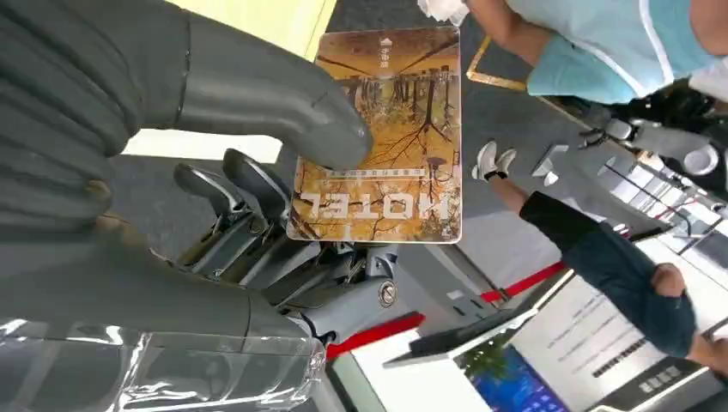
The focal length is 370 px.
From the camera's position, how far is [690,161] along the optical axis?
4.711 feet

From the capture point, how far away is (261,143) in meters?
0.585

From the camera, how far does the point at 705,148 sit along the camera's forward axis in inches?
55.70

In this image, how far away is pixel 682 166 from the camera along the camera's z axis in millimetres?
1457

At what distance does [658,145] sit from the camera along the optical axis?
1511 mm

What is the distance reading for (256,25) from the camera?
447mm

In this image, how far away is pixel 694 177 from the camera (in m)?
1.455

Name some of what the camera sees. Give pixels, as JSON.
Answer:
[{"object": "card", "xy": [386, 146]}]

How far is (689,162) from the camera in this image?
1437mm
